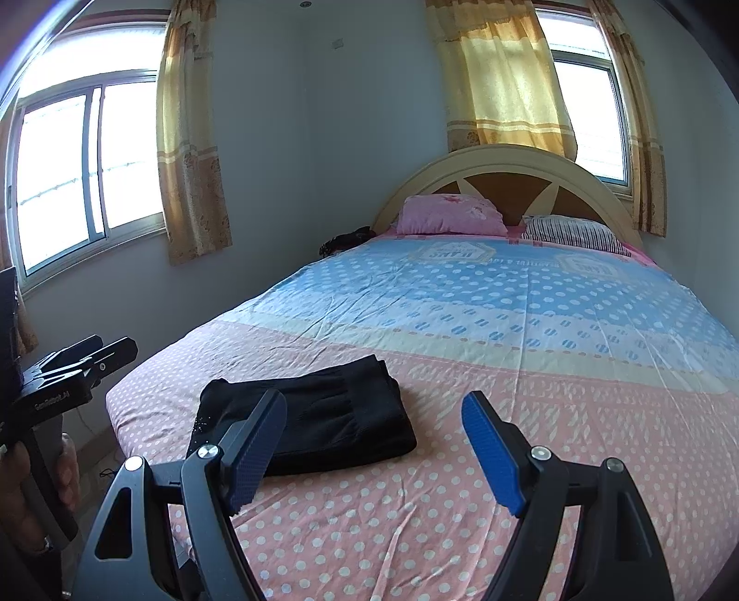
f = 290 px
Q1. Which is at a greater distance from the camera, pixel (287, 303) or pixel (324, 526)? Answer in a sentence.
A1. The farther one is pixel (287, 303).

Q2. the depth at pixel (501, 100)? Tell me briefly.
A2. Close to 1.29 m.

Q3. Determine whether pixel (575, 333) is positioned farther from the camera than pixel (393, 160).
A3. No

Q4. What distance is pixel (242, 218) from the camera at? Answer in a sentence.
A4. The camera is 1.56 m from pixel (242, 218).

